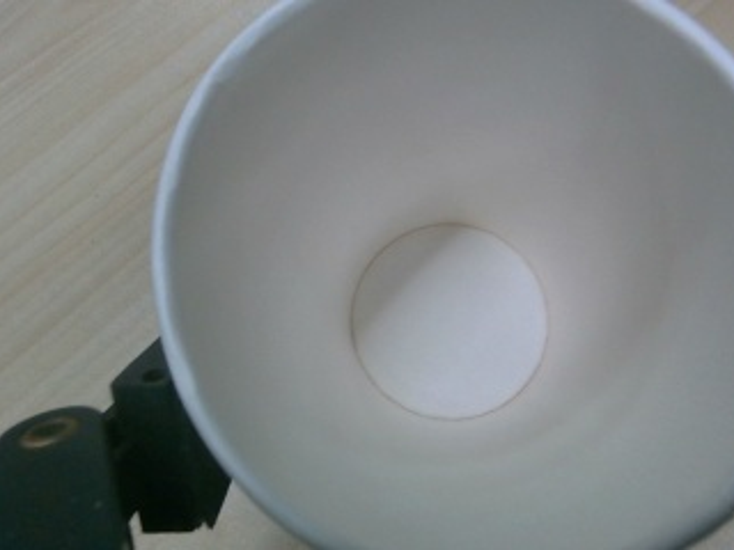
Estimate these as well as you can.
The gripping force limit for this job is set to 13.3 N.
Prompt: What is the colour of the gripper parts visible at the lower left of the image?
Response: Dark grey to black

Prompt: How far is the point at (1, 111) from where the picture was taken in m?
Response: Around 0.177 meters.

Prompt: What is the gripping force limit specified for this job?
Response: The gripping force limit is 13.3 N.

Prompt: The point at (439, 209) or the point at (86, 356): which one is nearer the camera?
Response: The point at (439, 209) is nearer the lens.

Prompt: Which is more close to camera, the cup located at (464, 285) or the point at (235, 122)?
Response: The point at (235, 122) sits closer.

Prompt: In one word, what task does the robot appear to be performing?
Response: Grasping

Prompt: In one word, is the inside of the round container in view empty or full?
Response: Empty

